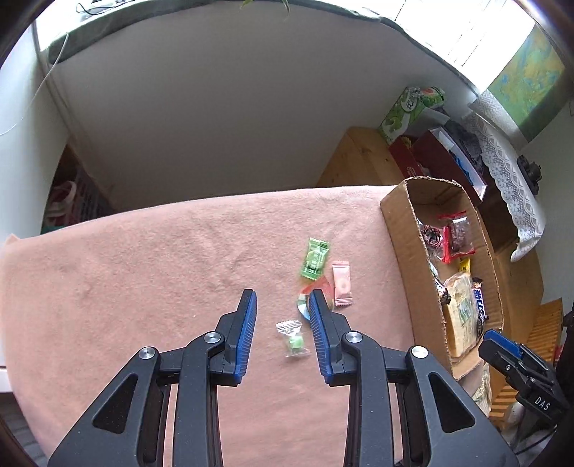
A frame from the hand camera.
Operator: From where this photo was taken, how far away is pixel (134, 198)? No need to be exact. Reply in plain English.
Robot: The distance between the lens and pixel (134, 198) is 0.77 meters.
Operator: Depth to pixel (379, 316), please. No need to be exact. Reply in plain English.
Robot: In camera coordinates, pixel (379, 316) has a depth of 0.23 meters.
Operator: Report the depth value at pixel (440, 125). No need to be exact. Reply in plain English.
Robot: Looking through the camera, pixel (440, 125) is about 0.62 meters away.
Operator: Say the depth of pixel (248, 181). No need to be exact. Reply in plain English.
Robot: Pixel (248, 181) is at a depth of 0.94 meters.
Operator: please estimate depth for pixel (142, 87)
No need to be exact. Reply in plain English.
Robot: Relative to the camera, pixel (142, 87) sits at a depth of 0.37 meters.
